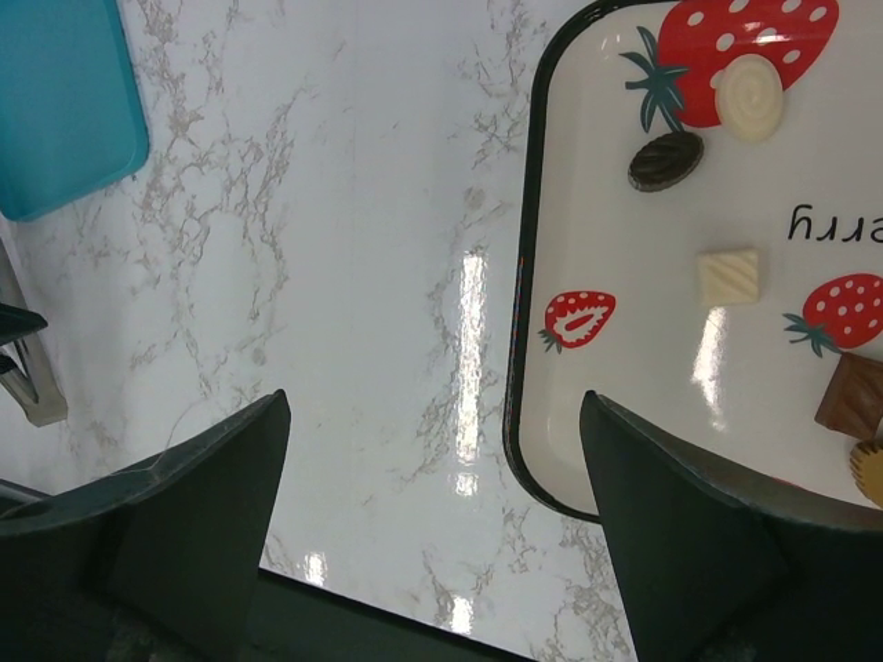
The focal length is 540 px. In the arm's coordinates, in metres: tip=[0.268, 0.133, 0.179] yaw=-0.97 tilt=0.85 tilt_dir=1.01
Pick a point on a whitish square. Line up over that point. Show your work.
Whitish square: pixel (727, 275)
Going straight down, the gripper lands at: (555, 341)
Offset right in the image ~ 0.082 m
Offset up in the image ~ 0.037 m
Image right, in the arm's axes = (cos(yaw), sin(yaw)) = (cos(-0.97), sin(-0.97)) = (0.565, -0.825)
Image up, in the arm's axes = (-sin(yaw), cos(yaw)) = (0.825, 0.565)
Move = offset right * image right + offset up * image up = 0.082 * (0.565, -0.825) + 0.037 * (0.825, 0.565) = (0.077, -0.047) m
Target = tip + move = (0.268, 0.133) + (0.077, -0.047) = (0.345, 0.086) m
Distance to move = sqrt(0.077**2 + (-0.047)**2) = 0.090 m
Lined up already (within 0.02 m)? 0.090 >= 0.02, so no
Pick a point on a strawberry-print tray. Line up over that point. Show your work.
Strawberry-print tray: pixel (614, 320)
Going straight down, the gripper lands at: (555, 341)
Offset right in the image ~ 0.031 m
Offset up in the image ~ 0.013 m
Image right, in the arm's axes = (cos(yaw), sin(yaw)) = (cos(-0.97), sin(-0.97)) = (0.565, -0.825)
Image up, in the arm's axes = (-sin(yaw), cos(yaw)) = (0.825, 0.565)
Move = offset right * image right + offset up * image up = 0.031 * (0.565, -0.825) + 0.013 * (0.825, 0.565) = (0.028, -0.018) m
Target = tip + move = (0.268, 0.133) + (0.028, -0.018) = (0.296, 0.115) m
Distance to move = sqrt(0.028**2 + (-0.018)**2) = 0.033 m
Lined up already (within 0.02 m)? 0.033 >= 0.02, so no
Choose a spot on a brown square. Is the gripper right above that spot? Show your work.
Brown square: pixel (850, 410)
Going straight down, the gripper lands at: (555, 341)
Offset right in the image ~ 0.134 m
Offset up in the image ~ -0.024 m
Image right, in the arm's axes = (cos(yaw), sin(yaw)) = (cos(-0.97), sin(-0.97)) = (0.565, -0.825)
Image up, in the arm's axes = (-sin(yaw), cos(yaw)) = (0.825, 0.565)
Move = offset right * image right + offset up * image up = 0.134 * (0.565, -0.825) + (-0.024) * (0.825, 0.565) = (0.056, -0.124) m
Target = tip + move = (0.268, 0.133) + (0.056, -0.124) = (0.324, 0.009) m
Distance to move = sqrt(0.056**2 + (-0.124)**2) = 0.136 m
Lined up (within 0.02 m)? 0.136 >= 0.02, so no
